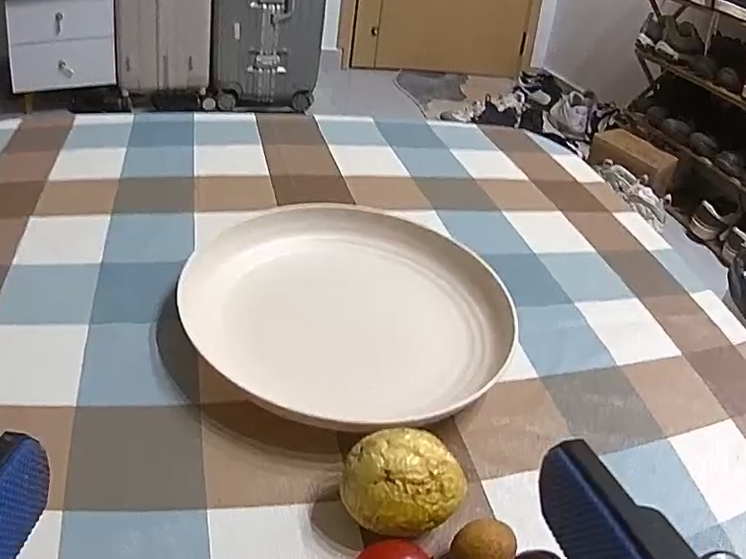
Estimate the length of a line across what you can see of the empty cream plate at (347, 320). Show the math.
Physical span ≈ 19.6 cm
Edges: (175, 287), (513, 348)
Span in the image = √((513 - 175)² + (348 - 287)²) = 343 px
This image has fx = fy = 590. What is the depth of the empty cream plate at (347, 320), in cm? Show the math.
Depth = focal length × physical span / span in the image = 590 × 19.6 / 343 = 33.7 cm
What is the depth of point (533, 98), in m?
2.217
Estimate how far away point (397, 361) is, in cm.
32.8
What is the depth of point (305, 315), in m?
0.355
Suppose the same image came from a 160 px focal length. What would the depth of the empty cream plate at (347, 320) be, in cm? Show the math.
Depth = focal length × physical span / span in the image = 160 × 19.6 / 343 = 9.1 cm
